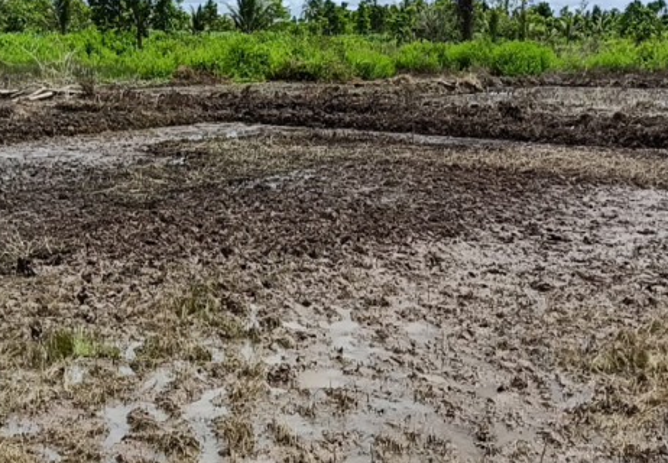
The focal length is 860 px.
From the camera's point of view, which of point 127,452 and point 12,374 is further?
point 12,374

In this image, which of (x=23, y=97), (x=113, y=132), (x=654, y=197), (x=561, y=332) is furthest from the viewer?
(x=23, y=97)

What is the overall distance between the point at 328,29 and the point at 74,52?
2009 centimetres

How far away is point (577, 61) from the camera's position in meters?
26.5

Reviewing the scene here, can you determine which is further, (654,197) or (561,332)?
(654,197)

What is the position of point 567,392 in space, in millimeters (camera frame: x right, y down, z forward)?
(1052, 728, 4021)

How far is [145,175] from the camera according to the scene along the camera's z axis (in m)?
9.42

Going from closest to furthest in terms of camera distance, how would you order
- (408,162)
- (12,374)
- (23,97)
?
(12,374) → (408,162) → (23,97)

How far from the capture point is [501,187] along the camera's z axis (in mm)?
8961

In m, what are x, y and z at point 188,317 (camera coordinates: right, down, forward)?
(-0.81, 0.48, 4.80)

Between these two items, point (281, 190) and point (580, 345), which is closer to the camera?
point (580, 345)

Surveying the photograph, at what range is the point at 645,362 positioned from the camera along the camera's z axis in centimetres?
426

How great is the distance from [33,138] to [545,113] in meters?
8.37

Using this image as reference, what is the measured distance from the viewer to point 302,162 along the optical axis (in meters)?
10.5

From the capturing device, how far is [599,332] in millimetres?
4773

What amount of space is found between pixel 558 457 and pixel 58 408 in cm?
207

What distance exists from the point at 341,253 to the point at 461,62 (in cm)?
2024

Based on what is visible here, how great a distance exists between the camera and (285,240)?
6558 mm

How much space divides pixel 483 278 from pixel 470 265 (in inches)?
12.6

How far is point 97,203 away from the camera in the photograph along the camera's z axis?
7917 mm

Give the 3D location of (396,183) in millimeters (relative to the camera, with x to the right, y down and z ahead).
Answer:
(657, -512, 9140)

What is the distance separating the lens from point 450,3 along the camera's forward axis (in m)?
35.3

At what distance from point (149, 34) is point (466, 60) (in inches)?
420
